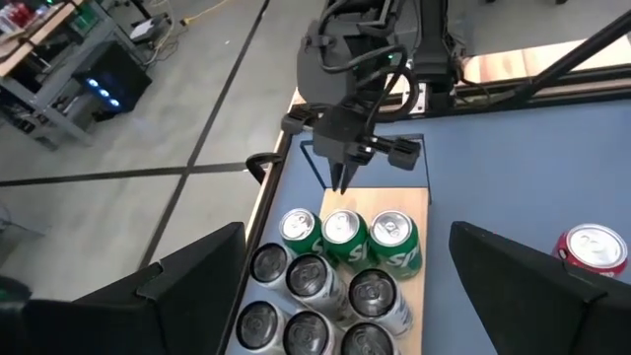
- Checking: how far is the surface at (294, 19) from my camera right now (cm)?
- It's 275.7 cm away.
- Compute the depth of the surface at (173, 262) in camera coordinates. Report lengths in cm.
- Close to 7.5 cm.
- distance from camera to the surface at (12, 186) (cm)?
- 275.0 cm.
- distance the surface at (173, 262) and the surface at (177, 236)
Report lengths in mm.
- ~1885 mm
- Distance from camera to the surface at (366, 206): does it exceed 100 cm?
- No
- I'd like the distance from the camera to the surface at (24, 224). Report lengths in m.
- It's about 2.076 m away.
